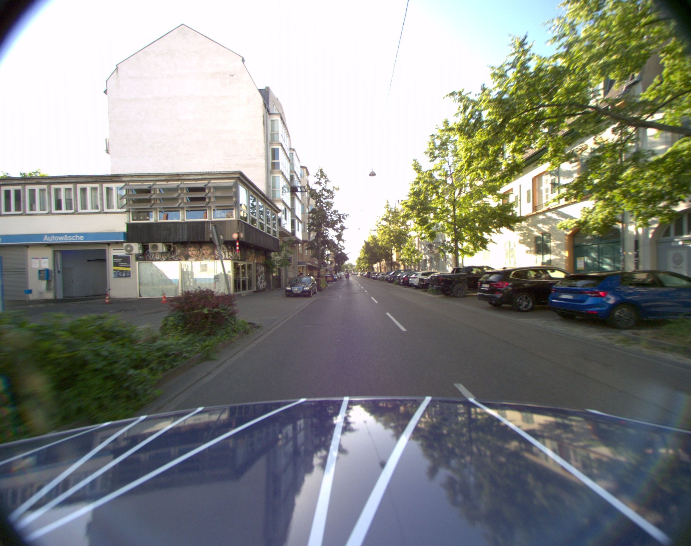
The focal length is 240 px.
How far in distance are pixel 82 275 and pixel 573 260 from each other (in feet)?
101

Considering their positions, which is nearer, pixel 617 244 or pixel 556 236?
pixel 617 244

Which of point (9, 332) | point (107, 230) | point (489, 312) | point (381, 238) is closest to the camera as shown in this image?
point (9, 332)

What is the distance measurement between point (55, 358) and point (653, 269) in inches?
682

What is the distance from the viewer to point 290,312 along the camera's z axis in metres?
10.8

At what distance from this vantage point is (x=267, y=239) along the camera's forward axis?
18471 mm

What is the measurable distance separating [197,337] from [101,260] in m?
19.7

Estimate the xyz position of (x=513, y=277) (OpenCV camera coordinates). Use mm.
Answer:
(6111, 52, 8898)

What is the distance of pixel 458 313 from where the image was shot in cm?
981

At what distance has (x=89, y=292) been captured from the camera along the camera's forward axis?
667 inches

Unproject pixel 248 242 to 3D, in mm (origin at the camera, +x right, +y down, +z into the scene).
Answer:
(-6038, -2041, 14866)

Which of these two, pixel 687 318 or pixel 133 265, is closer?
pixel 687 318

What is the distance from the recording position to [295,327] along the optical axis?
7.77 m

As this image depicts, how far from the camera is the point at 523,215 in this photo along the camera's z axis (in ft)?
56.4

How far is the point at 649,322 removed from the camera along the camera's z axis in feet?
19.3

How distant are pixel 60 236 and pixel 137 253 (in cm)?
446

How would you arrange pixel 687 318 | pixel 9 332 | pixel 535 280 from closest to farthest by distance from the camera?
1. pixel 9 332
2. pixel 687 318
3. pixel 535 280

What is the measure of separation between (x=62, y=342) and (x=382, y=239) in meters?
41.3

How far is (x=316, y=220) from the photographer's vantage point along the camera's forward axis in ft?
91.0

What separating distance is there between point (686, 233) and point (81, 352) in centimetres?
1717

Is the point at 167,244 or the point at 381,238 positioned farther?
the point at 381,238

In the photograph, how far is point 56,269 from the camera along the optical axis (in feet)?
47.4

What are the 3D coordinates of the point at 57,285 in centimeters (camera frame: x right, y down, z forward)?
(-1726, 56, 1447)
